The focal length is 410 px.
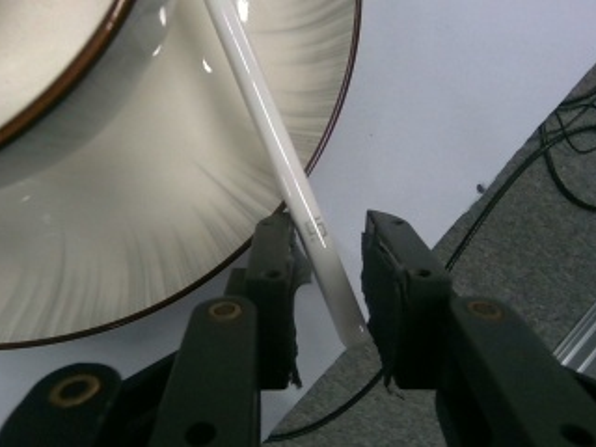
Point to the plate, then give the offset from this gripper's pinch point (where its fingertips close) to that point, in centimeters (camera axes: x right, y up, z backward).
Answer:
(133, 187), offset (-5.8, 1.7, -1.0)

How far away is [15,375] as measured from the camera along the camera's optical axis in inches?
5.05

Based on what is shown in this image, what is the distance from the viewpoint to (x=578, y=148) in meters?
0.874

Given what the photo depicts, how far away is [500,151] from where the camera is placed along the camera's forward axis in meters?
0.148

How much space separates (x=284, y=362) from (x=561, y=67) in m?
0.150

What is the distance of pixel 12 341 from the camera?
0.101 m

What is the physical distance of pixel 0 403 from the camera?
0.129 metres

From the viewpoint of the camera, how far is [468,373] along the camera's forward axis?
62mm

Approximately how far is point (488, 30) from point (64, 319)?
6.53 inches

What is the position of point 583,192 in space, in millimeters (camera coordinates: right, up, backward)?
(624, 67, -882)

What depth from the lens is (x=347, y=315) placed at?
91 millimetres

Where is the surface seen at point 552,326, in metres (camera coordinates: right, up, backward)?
(0.562, -0.229, -0.894)

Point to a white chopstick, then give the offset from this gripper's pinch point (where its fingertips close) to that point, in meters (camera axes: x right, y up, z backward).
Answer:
[274,140], offset (-0.014, 0.028, 0.006)

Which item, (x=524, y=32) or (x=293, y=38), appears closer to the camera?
(x=293, y=38)

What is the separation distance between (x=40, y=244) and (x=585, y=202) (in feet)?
3.423

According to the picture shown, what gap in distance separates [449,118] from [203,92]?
0.086m

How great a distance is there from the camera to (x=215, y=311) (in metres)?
0.070

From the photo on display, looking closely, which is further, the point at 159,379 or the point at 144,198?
the point at 144,198

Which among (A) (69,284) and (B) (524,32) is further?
(B) (524,32)
